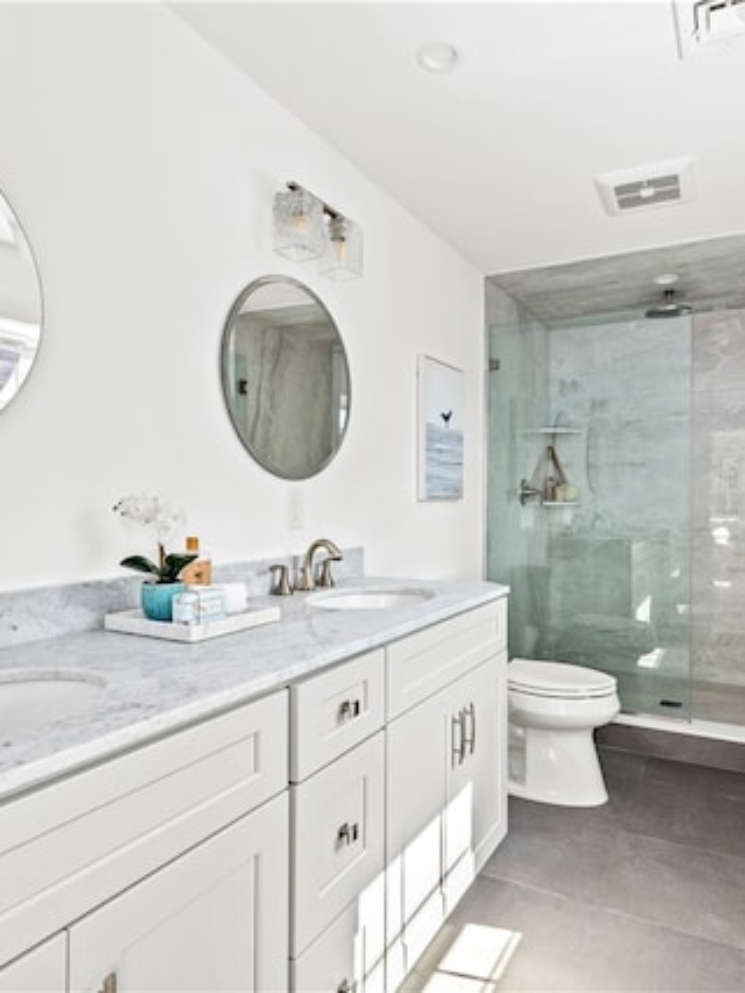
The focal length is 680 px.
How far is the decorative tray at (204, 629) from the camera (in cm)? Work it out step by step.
Edge pixels: (103, 627), (279, 621)
Physical size ≈ 35.3 cm
Apparent size = √((279 − 103)² + (627 − 621)²) = 176 px
Depth = focal length × physical size ÷ apparent size = 680 × 35.3 ÷ 176 = 136.4 cm
